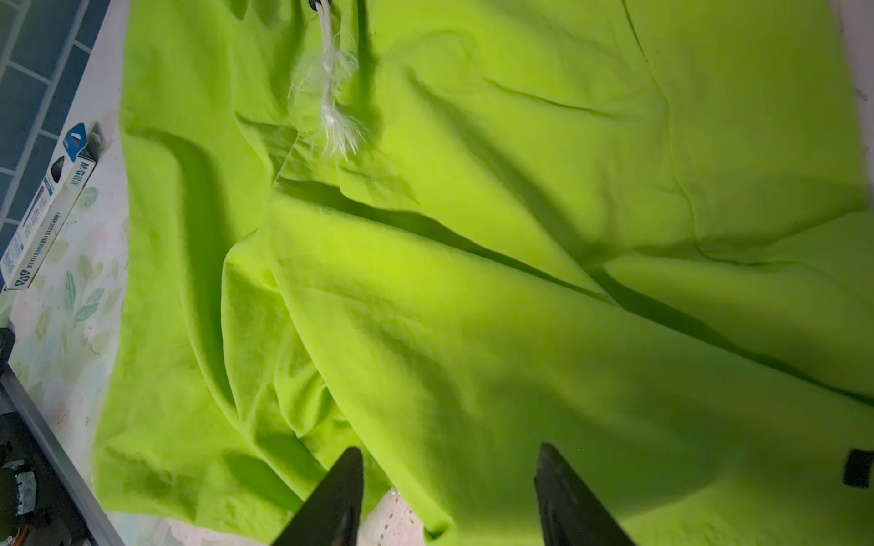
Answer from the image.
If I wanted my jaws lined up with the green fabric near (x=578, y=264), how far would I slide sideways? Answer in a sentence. The side offset from the fingertips to the green fabric near (x=578, y=264) works out to 66 millimeters right.
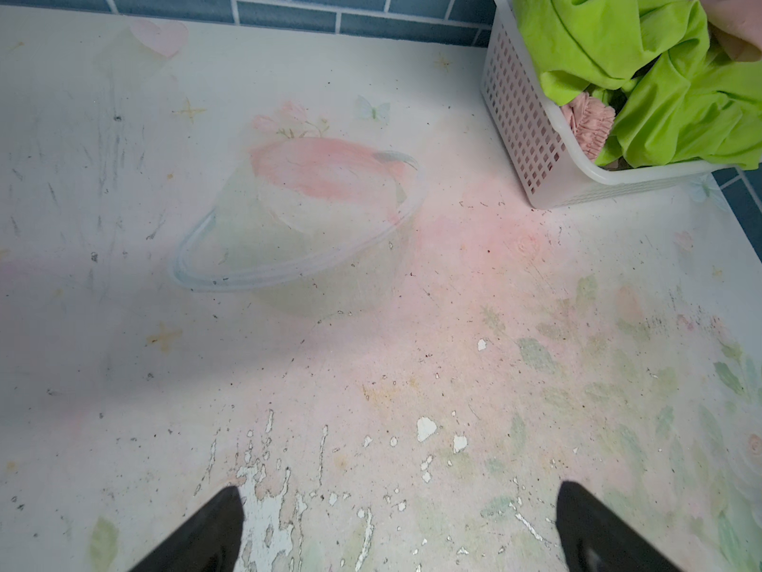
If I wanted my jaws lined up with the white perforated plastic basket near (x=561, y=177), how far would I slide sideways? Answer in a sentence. The side offset from the fingertips to the white perforated plastic basket near (x=561, y=177) works out to 180 millimeters right.
